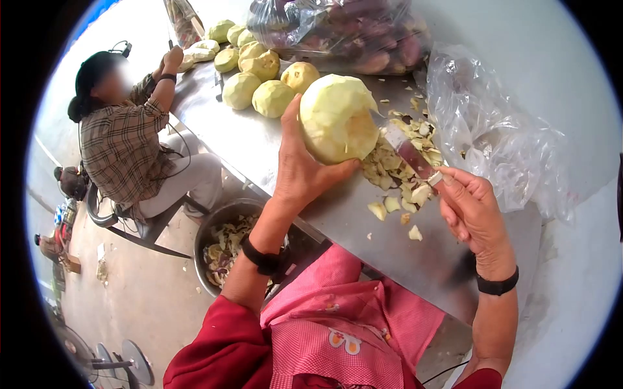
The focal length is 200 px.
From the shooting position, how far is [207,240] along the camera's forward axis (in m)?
1.011

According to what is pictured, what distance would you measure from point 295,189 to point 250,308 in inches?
8.07

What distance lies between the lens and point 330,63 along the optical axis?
398mm

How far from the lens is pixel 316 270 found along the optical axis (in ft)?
1.533

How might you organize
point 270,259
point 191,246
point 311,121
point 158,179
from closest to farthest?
1. point 311,121
2. point 270,259
3. point 158,179
4. point 191,246

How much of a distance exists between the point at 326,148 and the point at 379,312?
0.415 m

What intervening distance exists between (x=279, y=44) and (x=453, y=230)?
1.694ft

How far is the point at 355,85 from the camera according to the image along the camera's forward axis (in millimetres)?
221

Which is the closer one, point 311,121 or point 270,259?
point 311,121

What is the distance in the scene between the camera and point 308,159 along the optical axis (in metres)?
0.245

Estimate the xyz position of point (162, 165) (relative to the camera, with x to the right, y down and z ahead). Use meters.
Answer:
(-0.734, -0.146, 0.636)

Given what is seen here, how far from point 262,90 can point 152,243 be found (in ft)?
3.197

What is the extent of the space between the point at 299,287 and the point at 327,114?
1.278 ft

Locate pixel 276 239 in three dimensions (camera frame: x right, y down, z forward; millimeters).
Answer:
(-72, 55, 260)

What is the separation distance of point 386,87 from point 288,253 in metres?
0.461

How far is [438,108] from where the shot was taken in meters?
0.330

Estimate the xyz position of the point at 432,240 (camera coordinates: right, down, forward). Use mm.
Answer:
(161, 66, 278)

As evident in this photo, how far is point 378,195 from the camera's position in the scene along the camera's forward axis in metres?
0.308

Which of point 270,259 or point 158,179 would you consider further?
point 158,179

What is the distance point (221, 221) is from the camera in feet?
3.353

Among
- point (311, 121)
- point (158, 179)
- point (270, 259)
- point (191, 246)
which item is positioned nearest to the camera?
point (311, 121)

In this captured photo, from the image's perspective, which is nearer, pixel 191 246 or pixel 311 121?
pixel 311 121

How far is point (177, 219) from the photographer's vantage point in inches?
44.99
